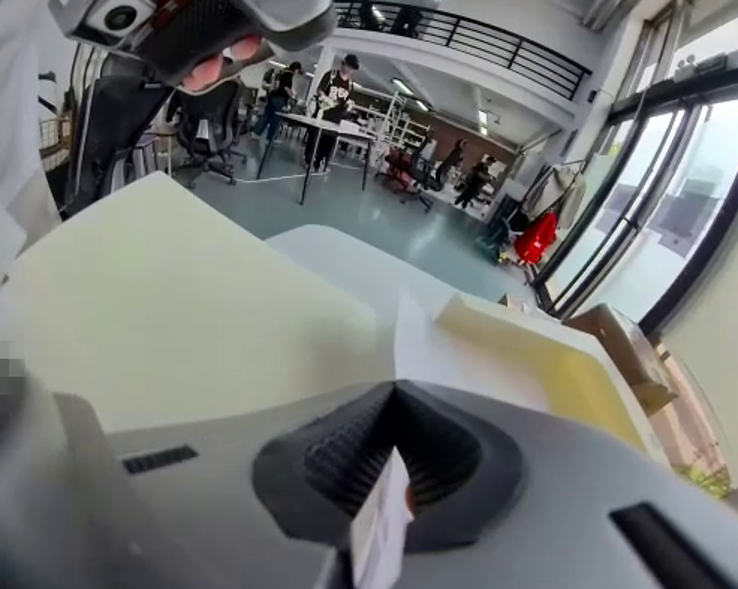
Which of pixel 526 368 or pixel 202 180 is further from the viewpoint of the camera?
pixel 202 180

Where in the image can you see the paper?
(419, 334)

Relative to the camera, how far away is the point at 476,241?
2938mm

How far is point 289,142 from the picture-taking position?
12.555 ft

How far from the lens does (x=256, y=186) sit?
2.017 meters

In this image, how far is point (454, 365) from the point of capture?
7.43 inches

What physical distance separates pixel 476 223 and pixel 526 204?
66.55 inches

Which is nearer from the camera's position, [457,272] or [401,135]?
[457,272]

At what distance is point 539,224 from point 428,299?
2.422m

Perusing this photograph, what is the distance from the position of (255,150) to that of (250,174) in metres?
1.116

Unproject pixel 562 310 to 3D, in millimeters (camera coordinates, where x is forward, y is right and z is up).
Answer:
(1571, 1662, -180)

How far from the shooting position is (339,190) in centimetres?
259.9

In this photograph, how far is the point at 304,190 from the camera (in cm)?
193.6

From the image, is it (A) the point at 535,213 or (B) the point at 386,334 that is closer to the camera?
(B) the point at 386,334

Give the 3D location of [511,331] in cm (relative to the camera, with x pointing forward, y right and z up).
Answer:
(17.8, 12.5, -3.5)

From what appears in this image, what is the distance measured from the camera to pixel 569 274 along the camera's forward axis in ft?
5.719

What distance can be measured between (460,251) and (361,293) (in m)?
2.460

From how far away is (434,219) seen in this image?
9.896ft
